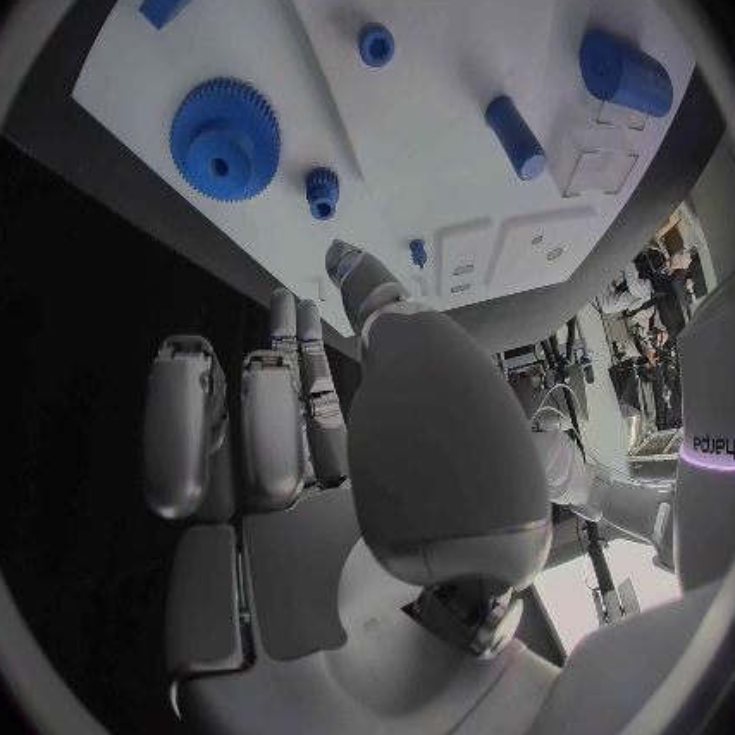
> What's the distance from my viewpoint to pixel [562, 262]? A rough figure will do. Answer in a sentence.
Pixel [562, 262] sits about 22 centimetres away.
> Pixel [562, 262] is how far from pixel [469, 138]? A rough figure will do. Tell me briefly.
roughly 23 centimetres
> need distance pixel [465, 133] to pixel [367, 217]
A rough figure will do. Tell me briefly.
approx 9 centimetres
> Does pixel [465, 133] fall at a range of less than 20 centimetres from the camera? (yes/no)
Yes
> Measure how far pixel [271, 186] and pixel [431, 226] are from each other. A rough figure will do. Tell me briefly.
About 13 centimetres, straight-line.
